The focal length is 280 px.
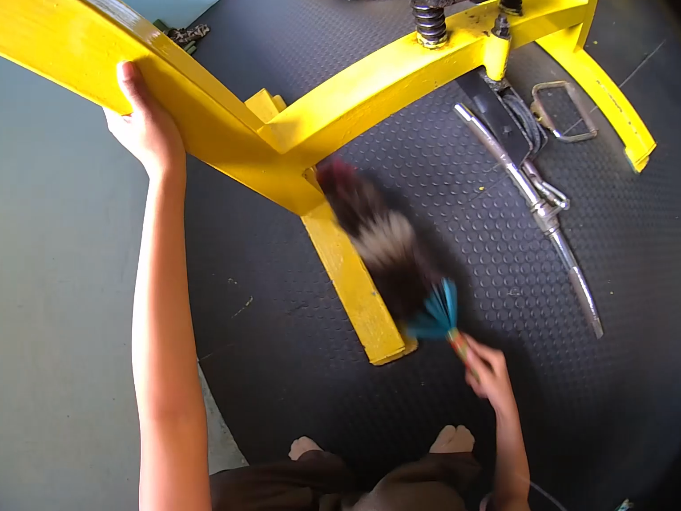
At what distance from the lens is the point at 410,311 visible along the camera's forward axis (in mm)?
380

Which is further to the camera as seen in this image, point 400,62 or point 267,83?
point 267,83

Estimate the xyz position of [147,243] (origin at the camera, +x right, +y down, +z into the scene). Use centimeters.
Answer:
(-14.8, -0.8, 17.4)

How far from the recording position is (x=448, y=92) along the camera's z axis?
1.536 ft

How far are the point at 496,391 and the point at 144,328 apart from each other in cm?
41.9

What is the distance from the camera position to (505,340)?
397 millimetres

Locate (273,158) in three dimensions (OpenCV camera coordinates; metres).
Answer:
(-0.075, -0.110, 0.291)

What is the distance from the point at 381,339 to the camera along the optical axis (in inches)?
15.95

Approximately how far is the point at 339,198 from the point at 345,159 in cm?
12.6

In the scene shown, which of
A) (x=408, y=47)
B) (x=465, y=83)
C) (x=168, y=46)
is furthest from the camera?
(x=465, y=83)

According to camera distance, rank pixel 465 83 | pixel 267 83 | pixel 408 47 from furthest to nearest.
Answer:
pixel 267 83
pixel 465 83
pixel 408 47

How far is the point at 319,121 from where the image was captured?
286mm

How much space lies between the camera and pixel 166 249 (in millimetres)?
180

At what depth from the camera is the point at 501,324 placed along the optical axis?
0.405 metres

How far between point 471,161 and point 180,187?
18.36 inches

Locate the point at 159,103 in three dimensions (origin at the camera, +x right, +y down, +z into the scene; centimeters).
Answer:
(-13.2, -11.3, 14.8)

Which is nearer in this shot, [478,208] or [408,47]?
[408,47]

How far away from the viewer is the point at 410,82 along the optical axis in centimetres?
27.4

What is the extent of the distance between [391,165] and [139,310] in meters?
0.466

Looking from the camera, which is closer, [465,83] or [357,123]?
[357,123]

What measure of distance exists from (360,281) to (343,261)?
0.042 meters

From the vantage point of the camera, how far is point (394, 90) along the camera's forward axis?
0.278m

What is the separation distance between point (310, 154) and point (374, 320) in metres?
0.258
